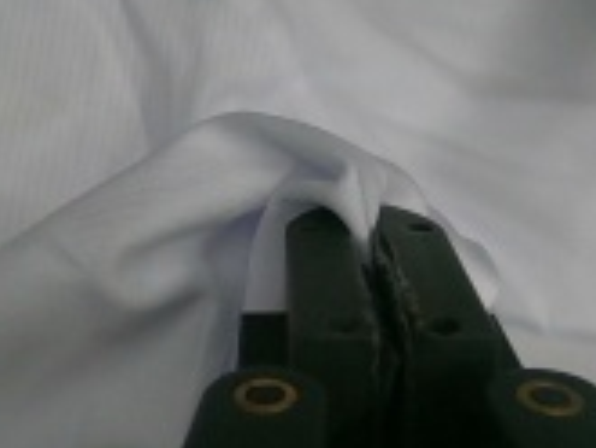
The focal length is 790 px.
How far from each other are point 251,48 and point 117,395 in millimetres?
93

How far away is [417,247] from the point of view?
100 millimetres

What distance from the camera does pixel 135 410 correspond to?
0.565ft

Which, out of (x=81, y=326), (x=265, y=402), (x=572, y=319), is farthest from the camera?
(x=572, y=319)

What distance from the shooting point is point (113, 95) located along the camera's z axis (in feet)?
0.634

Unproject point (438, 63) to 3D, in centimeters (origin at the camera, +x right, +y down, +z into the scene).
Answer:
(3.8, -4.3, 21.2)

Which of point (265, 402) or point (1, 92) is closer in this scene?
point (265, 402)

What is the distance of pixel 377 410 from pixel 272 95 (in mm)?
131

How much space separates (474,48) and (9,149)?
0.125 m

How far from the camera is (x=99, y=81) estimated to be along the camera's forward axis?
19.3cm

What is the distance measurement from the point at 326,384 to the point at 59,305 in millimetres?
104

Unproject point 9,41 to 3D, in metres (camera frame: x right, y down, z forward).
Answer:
(-0.071, -0.045, 0.192)

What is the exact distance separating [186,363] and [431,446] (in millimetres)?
101

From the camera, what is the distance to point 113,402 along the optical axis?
0.172m

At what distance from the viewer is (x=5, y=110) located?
0.188m

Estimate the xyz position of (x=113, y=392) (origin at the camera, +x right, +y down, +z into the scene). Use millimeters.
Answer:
(-40, 37, 172)

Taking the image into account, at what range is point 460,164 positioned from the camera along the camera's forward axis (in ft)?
0.670

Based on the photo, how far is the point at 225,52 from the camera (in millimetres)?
201

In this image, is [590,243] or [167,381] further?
[590,243]

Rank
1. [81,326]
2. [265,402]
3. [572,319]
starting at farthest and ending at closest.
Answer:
[572,319], [81,326], [265,402]

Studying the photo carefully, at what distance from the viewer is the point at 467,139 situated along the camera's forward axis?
20.7cm

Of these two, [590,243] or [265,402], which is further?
[590,243]
